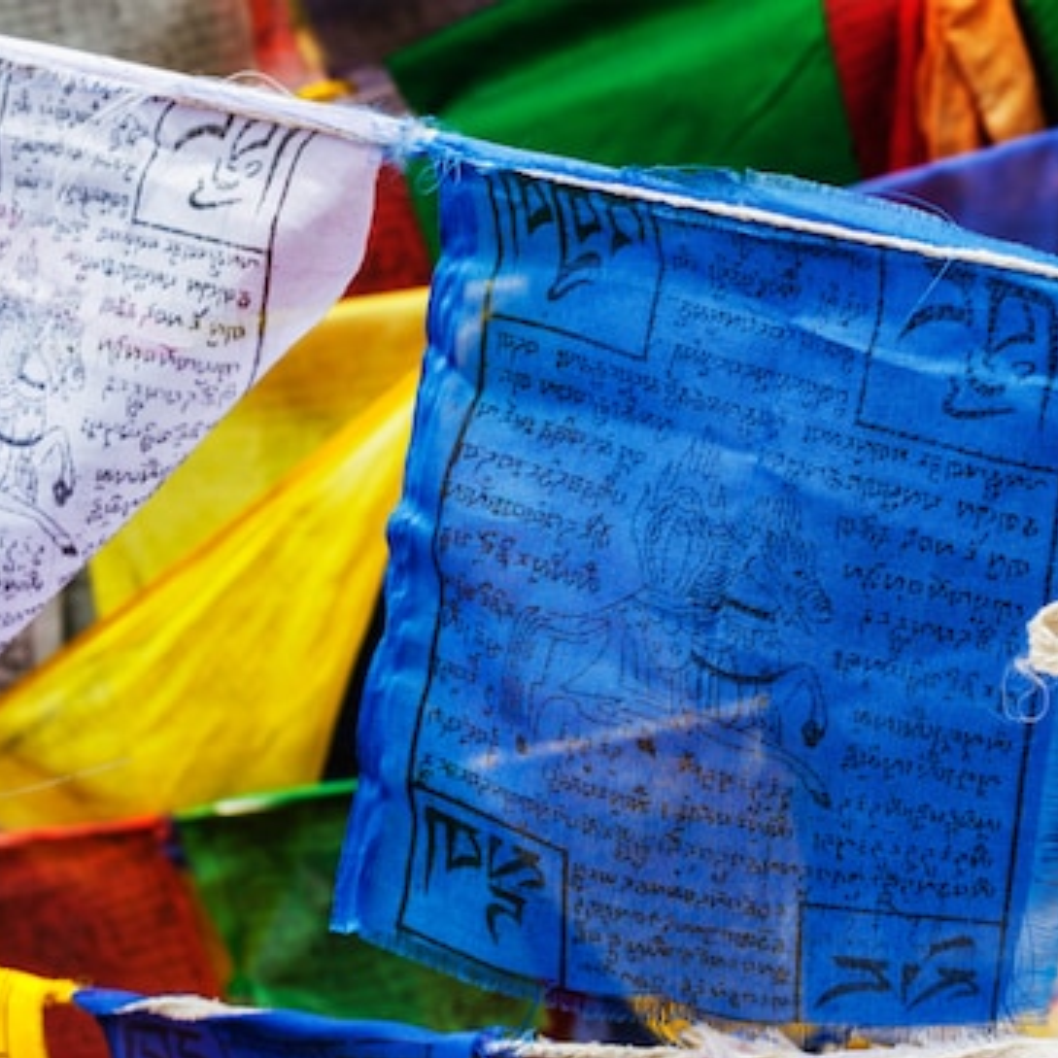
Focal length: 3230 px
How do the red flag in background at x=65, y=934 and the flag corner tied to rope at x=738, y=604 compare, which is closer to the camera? flag corner tied to rope
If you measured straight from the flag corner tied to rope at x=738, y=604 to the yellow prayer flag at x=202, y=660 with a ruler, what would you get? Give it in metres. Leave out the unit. 0.38
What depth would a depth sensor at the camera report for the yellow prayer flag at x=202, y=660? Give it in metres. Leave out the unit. 1.29
